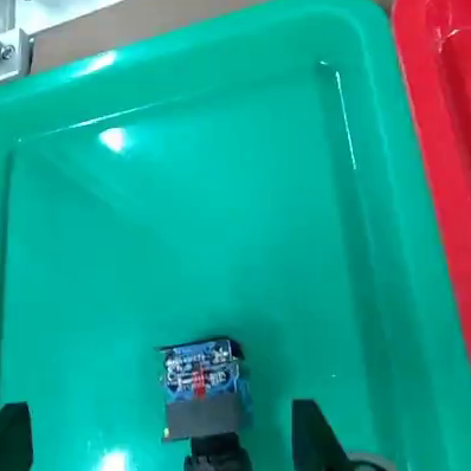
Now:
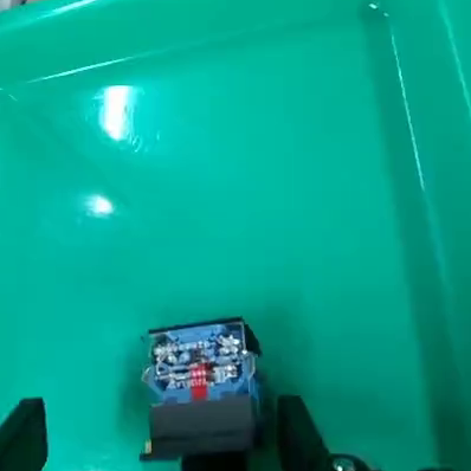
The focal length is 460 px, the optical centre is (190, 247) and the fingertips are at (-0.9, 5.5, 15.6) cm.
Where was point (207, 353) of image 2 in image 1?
[204, 363]
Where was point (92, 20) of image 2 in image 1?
[96, 84]
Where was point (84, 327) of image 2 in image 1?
[108, 339]
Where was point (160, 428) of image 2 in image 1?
[174, 420]
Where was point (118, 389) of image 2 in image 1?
[138, 386]
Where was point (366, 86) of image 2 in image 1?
[319, 130]
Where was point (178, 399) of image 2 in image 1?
[185, 398]
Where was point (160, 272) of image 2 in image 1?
[165, 295]
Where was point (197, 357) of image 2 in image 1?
[197, 367]
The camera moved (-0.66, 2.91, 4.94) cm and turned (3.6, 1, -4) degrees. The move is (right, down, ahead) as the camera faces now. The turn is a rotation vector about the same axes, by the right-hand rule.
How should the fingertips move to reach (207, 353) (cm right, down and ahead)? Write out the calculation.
Match in image 1: (204, 363)
Lens distortion: small
Corrected for the turn = (204, 363) rotated by (-3.6, -1, 4) degrees = (187, 395)
Disparity in y = 395 − 353 = 42 px
Pixels from centre = 395 − 247 = 148 px
Depth = (focal length × move down − pixels from centre × move ahead) ÷ disparity = (460 × 2.91 − 148 × 4.94) ÷ 42 = (1338.6 − 731.12) ÷ 42 = 607.48 ÷ 42 = 14.5 cm
Right of the camera = (x − centre x) × depth ÷ focal length = (207 − 190) × 14.5 ÷ 460 = 0.5 cm
Down from the camera = (y − centre y) × depth ÷ focal length = (353 − 247) × 14.5 ÷ 460 = 3.3 cm
From the fingertips = (right, down, depth) − fingertips = (0.5, 3.3, 14.5) − (-0.9, 5.5, 15.6) = (1.4, -2.2, -1.1) cm
Between the fingers? no
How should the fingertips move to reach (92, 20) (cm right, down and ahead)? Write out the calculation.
Match in image 1: (96, 84)
Lens distortion: small
Corrected for the turn = (96, 84) rotated by (-3.6, -1, 4) degrees = (100, 109)
Disparity in y = 109 − 20 = 89 px
Pixels from centre = 109 − 247 = -138 px
Depth = (focal length × move down − pixels from centre × move ahead) ÷ disparity = (460 × 2.91 − (-138) × 4.94) ÷ 89 = (1338.6 − (-681.72)) ÷ 89 = 2020.32 ÷ 89 = 22.7 cm
Right of the camera = (x − centre x) × depth ÷ focal length = (92 − 190) × 22.7 ÷ 460 = -4.8 cm
Down from the camera = (y − centre y) × depth ÷ focal length = (20 − 247) × 22.7 ÷ 460 = -11.2 cm
From the fingertips = (right, down, depth) − fingertips = (-4.8, -11.2, 22.7) − (-0.9, 5.5, 15.6) = (-3.9, -16.7, 7.1) cm
Between the fingers? no
